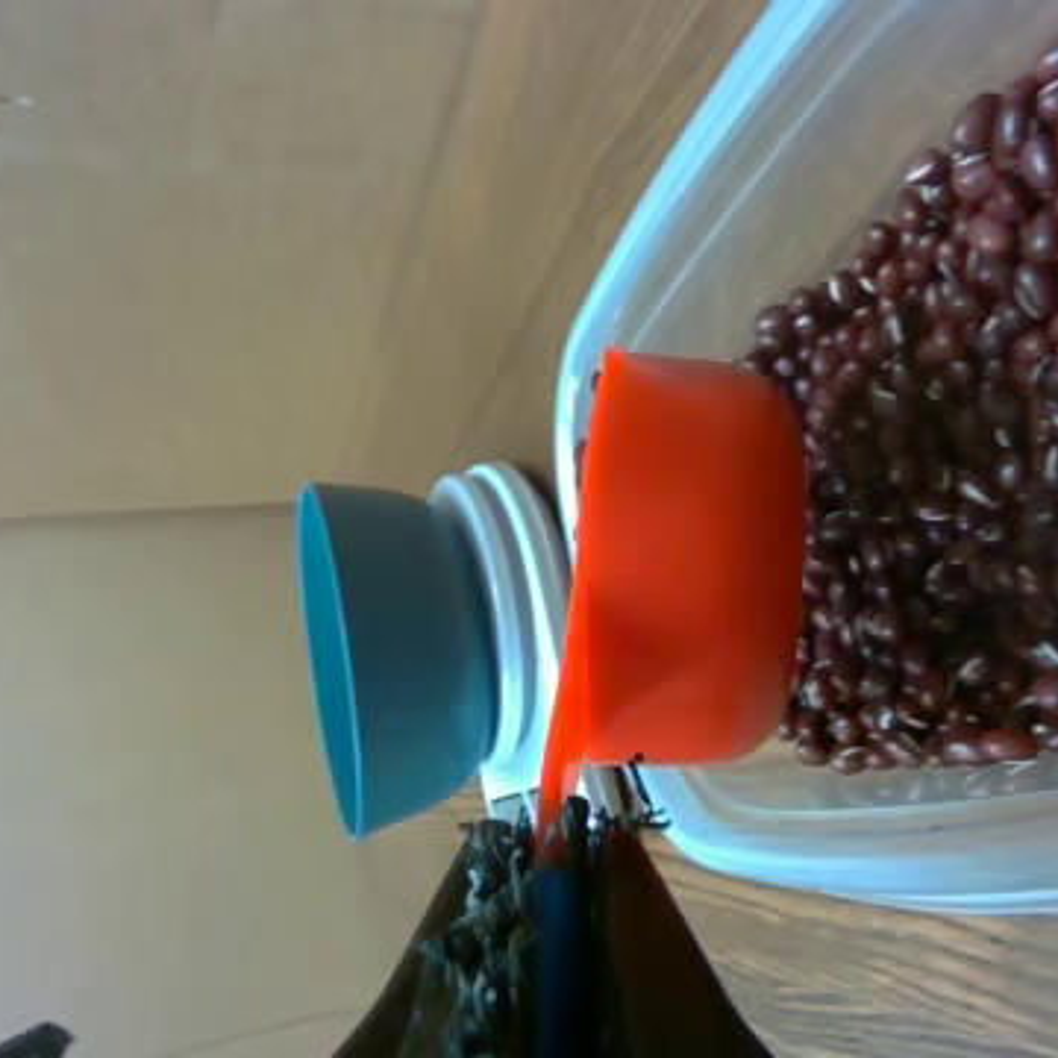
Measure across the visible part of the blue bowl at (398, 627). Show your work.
Real size ≈ 13.9 cm
Opposite edges: (381, 491), (420, 809)
Apparent size = √((420 - 381)² + (809 - 491)²) = 320 px
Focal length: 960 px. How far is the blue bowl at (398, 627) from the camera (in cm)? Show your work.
Distance from the camera = focal length × real size / apparent size = 960 × 13.9 / 320 = 41.7 cm
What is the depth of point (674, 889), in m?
0.362
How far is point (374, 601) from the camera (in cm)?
38.0
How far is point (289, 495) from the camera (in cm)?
118.2
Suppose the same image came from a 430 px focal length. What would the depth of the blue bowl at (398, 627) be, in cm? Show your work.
Distance from the camera = focal length × real size / apparent size = 430 × 13.9 / 320 = 18.7 cm
